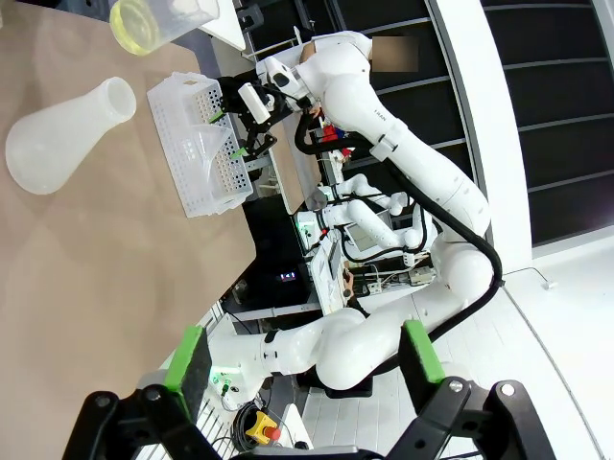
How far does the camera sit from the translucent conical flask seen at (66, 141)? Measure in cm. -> 28.1 cm
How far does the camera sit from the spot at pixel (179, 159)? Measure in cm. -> 61.2 cm
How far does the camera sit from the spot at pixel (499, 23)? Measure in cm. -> 335.5 cm
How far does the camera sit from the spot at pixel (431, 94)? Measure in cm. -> 388.2 cm
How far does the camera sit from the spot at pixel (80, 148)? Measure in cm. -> 29.6 cm
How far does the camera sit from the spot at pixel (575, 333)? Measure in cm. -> 276.6 cm
